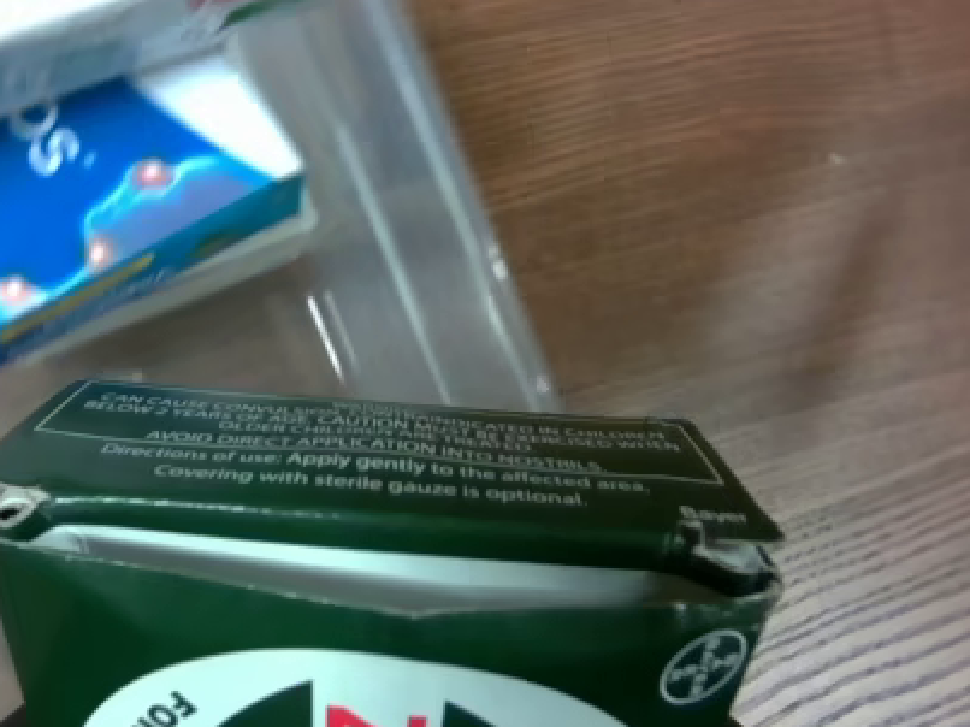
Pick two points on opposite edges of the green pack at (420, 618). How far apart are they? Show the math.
Physical size ≈ 6.2 cm
Opposite edges: (3, 618), (764, 618)
Size in pixels = 764 − 3 = 761 px
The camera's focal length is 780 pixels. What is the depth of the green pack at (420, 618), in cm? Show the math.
Distance = focal length × physical size / size in pixels = 780 × 6.2 / 761 = 6.4 cm
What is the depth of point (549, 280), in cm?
23.7
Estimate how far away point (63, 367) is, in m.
0.204
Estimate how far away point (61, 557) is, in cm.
6.2
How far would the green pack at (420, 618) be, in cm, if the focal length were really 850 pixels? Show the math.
Distance = focal length × physical size / size in pixels = 850 × 6.2 / 761 = 6.9 cm
